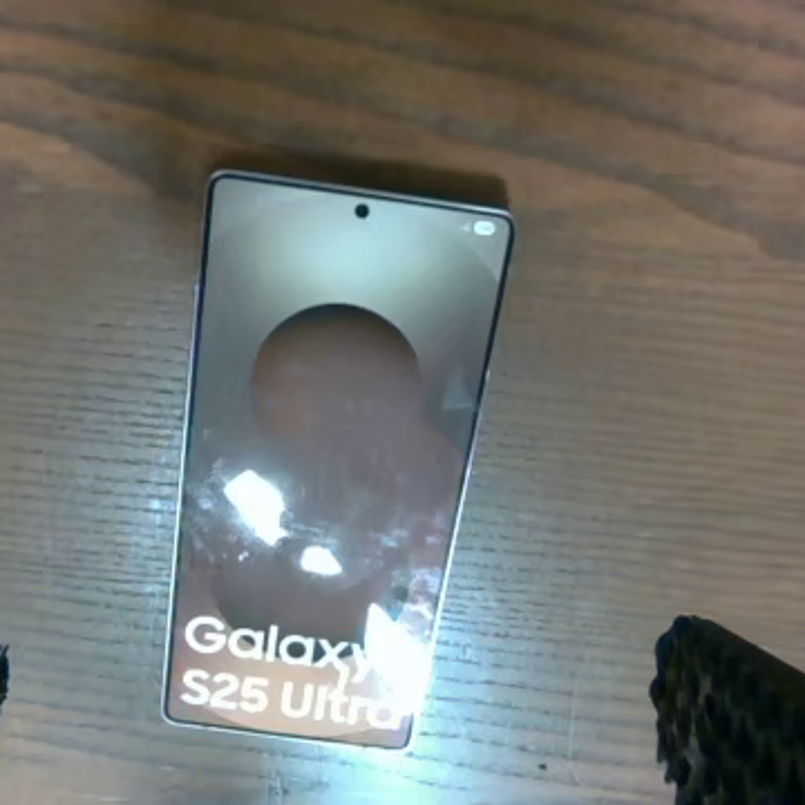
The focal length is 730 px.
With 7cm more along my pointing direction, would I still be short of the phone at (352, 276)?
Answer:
yes
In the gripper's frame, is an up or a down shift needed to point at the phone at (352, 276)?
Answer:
up
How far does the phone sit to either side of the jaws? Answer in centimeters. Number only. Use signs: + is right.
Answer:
0.5
